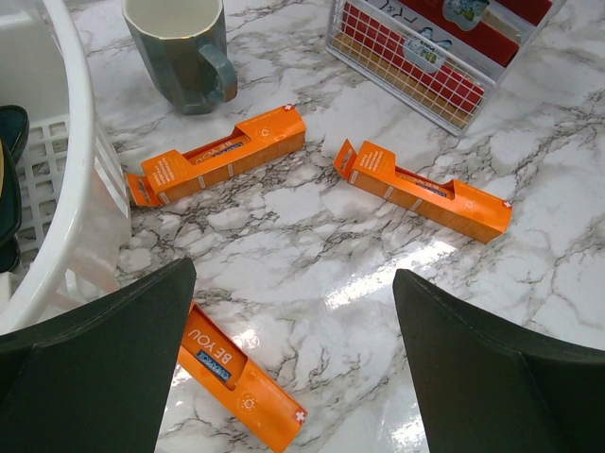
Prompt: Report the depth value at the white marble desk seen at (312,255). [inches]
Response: 14.1 in

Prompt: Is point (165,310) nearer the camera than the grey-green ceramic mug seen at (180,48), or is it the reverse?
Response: point (165,310)

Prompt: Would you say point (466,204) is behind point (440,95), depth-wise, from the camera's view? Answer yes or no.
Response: no

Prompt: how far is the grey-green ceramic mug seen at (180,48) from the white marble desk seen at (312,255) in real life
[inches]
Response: 8.4 in

